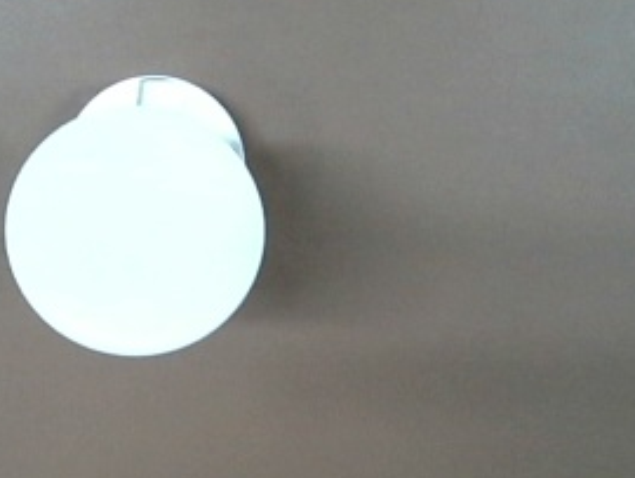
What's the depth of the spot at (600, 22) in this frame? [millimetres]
637 mm.
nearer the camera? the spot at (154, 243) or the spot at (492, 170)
The spot at (154, 243).
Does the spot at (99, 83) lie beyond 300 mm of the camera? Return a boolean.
True
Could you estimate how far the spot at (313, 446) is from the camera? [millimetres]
659 mm.
